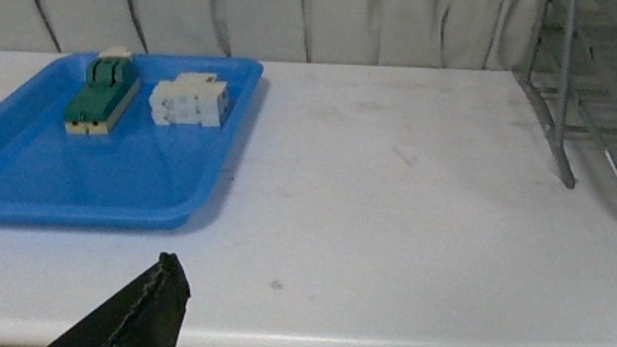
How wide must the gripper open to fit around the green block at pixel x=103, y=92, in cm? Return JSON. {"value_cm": 4.9}
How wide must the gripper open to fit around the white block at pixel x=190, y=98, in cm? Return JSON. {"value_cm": 8.4}
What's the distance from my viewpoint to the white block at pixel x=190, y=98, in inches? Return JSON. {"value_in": 25.2}
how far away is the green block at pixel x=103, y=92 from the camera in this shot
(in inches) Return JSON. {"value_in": 25.6}
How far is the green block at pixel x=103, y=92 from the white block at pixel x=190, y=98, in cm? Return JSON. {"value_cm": 9.8}
